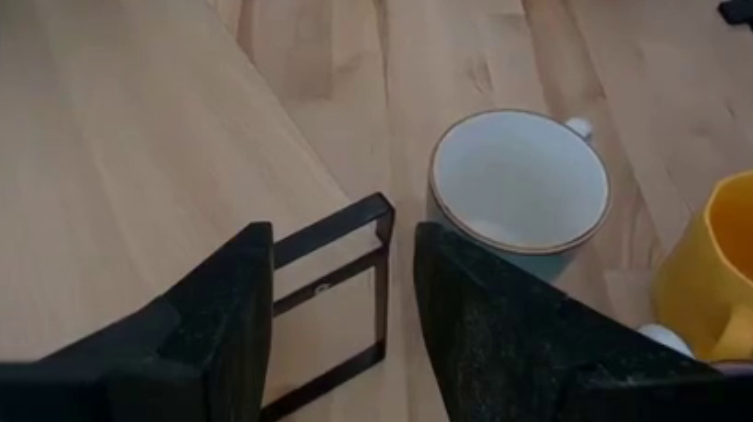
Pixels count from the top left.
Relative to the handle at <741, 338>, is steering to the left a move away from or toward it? away from
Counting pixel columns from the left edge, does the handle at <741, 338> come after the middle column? yes
